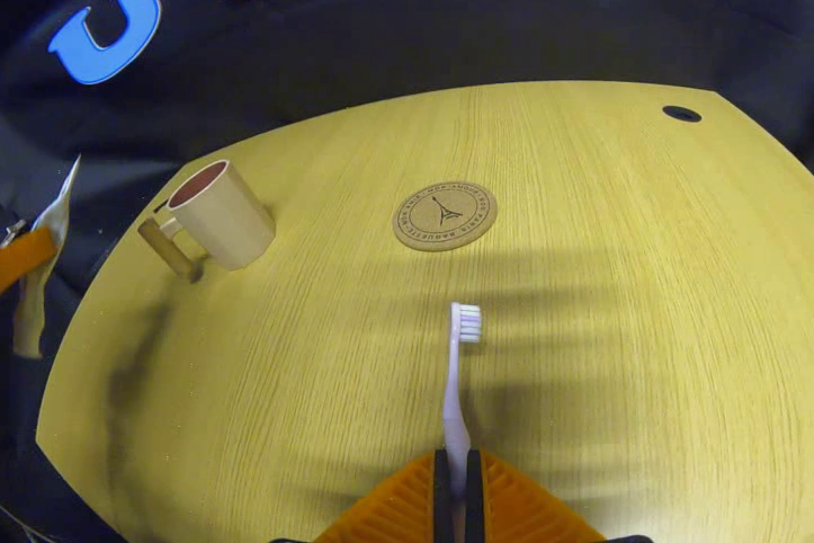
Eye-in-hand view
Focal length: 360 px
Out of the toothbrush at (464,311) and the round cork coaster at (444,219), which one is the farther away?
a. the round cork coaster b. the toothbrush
a.
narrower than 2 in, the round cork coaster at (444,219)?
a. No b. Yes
a.
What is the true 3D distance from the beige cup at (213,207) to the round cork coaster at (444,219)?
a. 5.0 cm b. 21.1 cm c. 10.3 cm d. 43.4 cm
b.
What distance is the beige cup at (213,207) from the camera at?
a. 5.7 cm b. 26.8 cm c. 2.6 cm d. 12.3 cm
b.
